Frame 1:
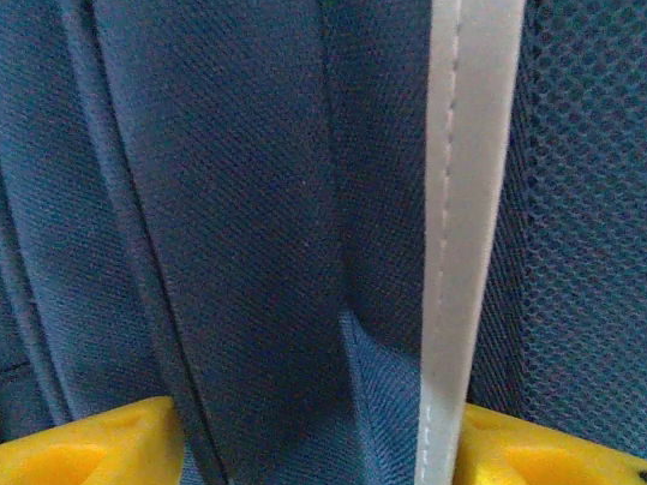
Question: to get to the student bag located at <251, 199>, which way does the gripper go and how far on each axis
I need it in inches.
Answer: left by 0.4 inches, up by 1.8 inches and forward by 0.1 inches

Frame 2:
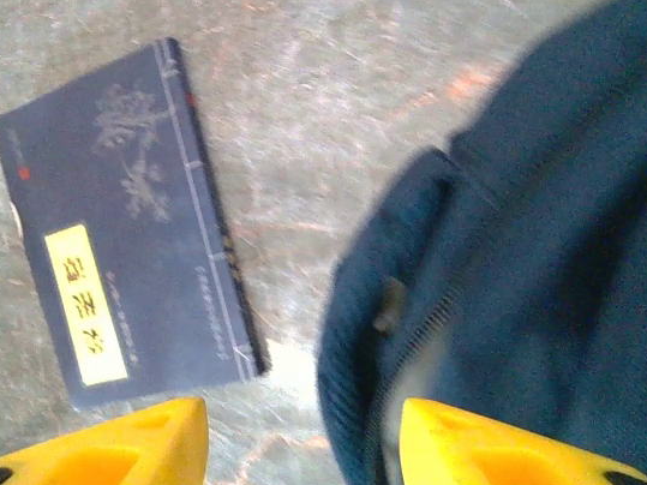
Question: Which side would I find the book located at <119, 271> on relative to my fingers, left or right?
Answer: left

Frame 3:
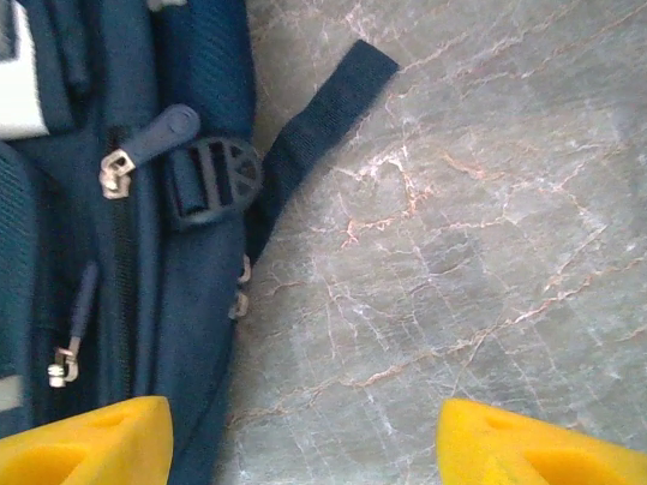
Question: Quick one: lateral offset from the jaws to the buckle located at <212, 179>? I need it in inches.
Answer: left by 1.4 inches

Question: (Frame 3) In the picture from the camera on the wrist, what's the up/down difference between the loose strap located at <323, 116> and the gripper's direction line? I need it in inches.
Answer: up by 1.1 inches

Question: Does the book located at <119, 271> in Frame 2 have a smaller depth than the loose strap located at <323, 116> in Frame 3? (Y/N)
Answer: N

